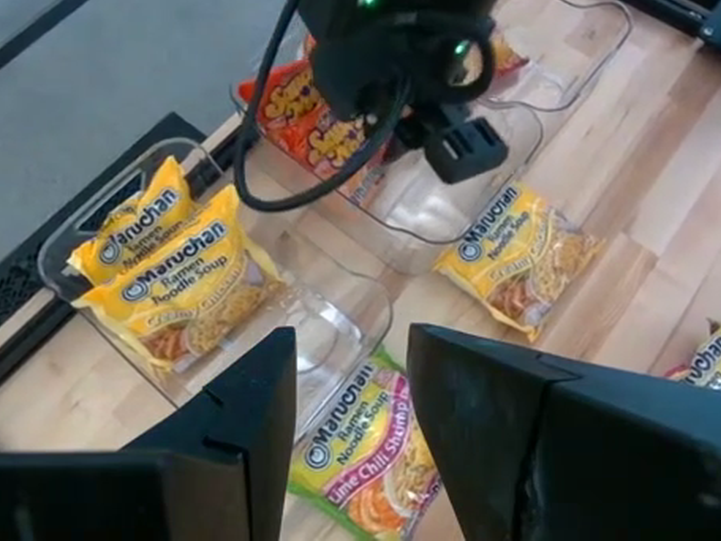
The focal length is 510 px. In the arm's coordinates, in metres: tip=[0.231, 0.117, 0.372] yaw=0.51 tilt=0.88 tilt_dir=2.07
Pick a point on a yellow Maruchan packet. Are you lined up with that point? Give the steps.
Yellow Maruchan packet: pixel (149, 217)
Where the gripper would land if lowered straight down: (314, 505)
Offset right in the picture ≈ -0.139 m
Offset up in the picture ≈ 0.211 m
Picture right, in the arm's axes = (cos(yaw), sin(yaw)) = (cos(0.51), sin(0.51)) = (0.873, 0.488)
Picture up, in the arm's axes = (-sin(yaw), cos(yaw)) = (-0.488, 0.873)
Move = offset right * picture right + offset up * picture up = -0.139 * (0.873, 0.488) + 0.211 * (-0.488, 0.873) = (-0.224, 0.116) m
Goal = tip + move = (0.231, 0.117) + (-0.224, 0.116) = (0.007, 0.233) m
Distance to move = sqrt((-0.224)^2 + 0.116^2) = 0.252 m
Lined up (within 0.02 m)? 0.252 >= 0.02, so no
